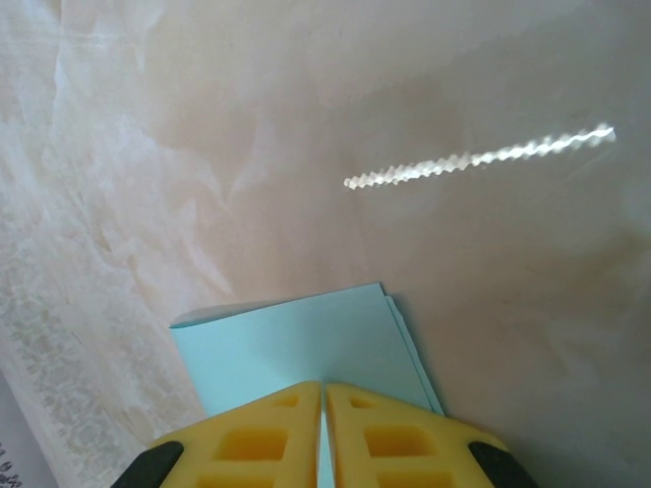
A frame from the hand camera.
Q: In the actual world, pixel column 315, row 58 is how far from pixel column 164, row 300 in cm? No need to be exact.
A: 10 centimetres
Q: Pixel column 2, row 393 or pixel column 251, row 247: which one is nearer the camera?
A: pixel column 251, row 247
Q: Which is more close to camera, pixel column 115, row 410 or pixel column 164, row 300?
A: pixel column 164, row 300
